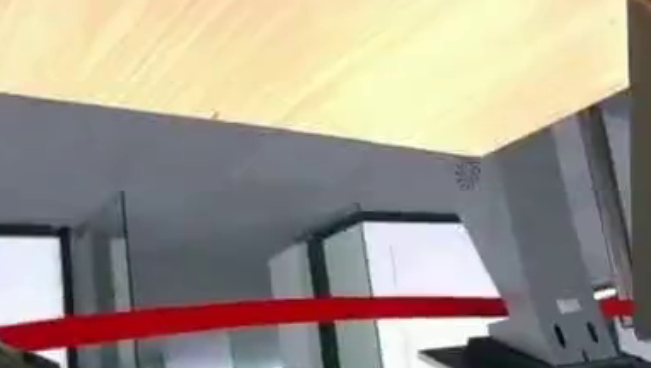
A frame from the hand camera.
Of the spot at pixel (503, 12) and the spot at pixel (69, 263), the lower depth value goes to the spot at pixel (503, 12).
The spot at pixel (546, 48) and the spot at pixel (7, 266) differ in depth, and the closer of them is the spot at pixel (546, 48).
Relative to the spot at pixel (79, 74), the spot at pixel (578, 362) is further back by 0.87 metres.
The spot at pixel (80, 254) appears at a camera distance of 3.43 metres.
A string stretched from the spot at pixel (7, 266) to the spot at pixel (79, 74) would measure 3.07 metres.
